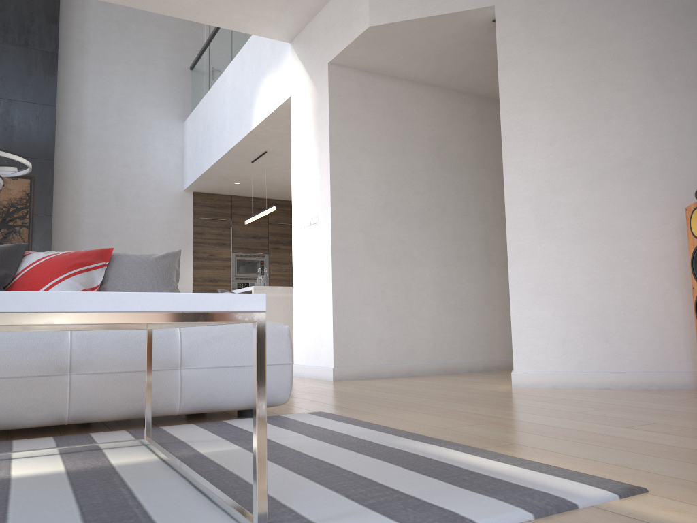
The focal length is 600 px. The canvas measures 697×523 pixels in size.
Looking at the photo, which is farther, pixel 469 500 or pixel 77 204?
pixel 77 204

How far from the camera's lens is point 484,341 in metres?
5.27

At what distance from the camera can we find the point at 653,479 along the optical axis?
146 centimetres

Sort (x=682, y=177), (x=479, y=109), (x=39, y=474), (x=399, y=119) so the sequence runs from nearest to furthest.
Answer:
(x=39, y=474)
(x=682, y=177)
(x=399, y=119)
(x=479, y=109)

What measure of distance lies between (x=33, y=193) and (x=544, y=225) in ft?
21.7

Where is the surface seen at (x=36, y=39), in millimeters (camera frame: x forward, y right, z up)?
(7957, -4114, 2921)

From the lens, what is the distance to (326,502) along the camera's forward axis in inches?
50.2

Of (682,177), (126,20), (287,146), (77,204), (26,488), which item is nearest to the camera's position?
(26,488)

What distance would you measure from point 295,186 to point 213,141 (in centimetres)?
279

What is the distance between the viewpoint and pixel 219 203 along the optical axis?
925cm

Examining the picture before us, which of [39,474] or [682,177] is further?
[682,177]

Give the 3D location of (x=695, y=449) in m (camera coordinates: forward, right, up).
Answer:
(1.80, 1.03, -0.56)

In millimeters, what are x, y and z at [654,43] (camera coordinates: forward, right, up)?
(3701, 1876, 1337)

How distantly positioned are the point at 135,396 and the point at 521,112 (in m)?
2.89

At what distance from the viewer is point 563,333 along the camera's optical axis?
3680mm

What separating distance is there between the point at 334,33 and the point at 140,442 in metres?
3.68

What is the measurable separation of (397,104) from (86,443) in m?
3.85

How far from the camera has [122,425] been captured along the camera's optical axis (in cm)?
253

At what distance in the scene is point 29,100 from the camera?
784cm

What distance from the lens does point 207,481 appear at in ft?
4.62

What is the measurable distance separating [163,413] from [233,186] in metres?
6.64

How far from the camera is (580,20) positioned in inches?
151
